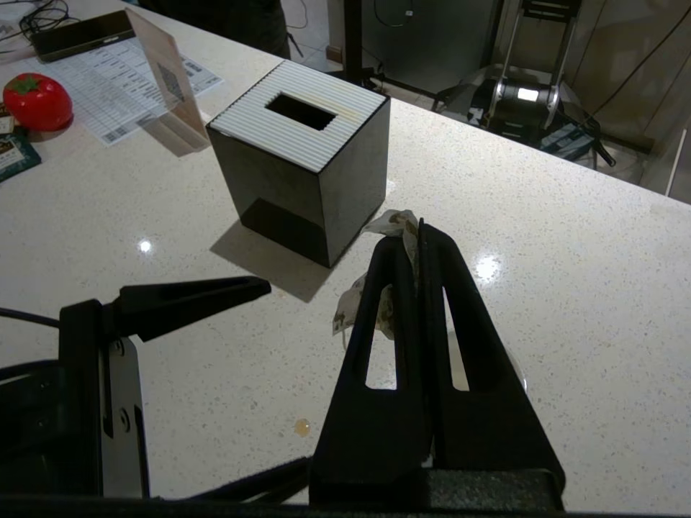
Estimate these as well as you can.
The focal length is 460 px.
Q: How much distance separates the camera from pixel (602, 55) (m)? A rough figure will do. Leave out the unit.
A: 1.49
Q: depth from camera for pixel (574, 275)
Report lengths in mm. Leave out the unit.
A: 507
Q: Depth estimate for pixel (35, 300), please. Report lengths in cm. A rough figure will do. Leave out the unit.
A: 55
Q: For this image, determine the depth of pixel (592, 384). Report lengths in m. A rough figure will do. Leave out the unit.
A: 0.43
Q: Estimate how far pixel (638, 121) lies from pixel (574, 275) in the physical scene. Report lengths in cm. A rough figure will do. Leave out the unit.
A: 145
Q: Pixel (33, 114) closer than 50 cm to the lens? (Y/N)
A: N.
